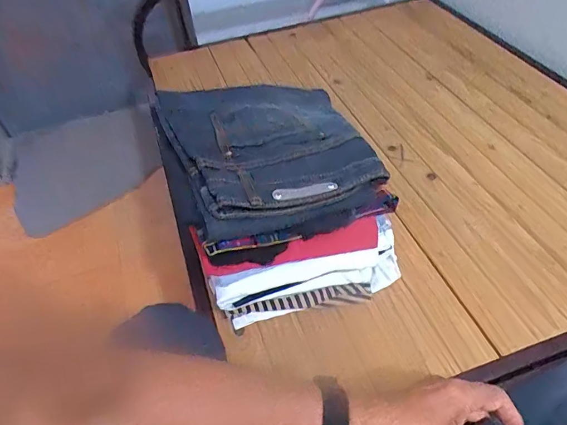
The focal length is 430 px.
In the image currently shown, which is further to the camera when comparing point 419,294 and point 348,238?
point 419,294

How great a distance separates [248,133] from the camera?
52.6 cm

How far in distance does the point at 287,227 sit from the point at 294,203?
2.7cm

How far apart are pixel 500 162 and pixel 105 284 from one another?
978 mm

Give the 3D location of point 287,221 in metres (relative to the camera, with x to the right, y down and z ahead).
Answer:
(0.004, 0.009, 0.444)

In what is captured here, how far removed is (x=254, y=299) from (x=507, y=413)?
26.9cm

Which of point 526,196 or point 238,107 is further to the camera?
point 526,196

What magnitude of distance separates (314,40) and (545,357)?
95.3cm

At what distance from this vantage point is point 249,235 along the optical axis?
438 millimetres

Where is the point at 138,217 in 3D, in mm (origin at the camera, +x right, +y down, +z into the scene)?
(-372, 12, 1093)

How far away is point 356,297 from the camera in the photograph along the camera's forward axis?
1.780ft

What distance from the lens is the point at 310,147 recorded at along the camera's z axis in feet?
1.680

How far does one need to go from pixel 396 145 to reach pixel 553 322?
36.7 centimetres

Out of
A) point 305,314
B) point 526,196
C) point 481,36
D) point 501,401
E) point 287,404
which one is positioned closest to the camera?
point 287,404

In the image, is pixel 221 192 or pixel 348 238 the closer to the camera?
pixel 221 192

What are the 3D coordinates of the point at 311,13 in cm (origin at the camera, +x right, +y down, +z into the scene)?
(8.0, -58.0, 123.8)

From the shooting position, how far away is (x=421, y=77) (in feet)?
2.979

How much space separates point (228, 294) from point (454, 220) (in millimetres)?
348

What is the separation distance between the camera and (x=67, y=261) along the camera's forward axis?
1109 millimetres

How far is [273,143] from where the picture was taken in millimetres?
520

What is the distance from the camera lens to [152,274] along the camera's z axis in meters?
1.143

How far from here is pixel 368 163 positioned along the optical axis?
18.48 inches

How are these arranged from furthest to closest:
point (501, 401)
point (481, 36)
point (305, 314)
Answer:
point (481, 36) → point (305, 314) → point (501, 401)
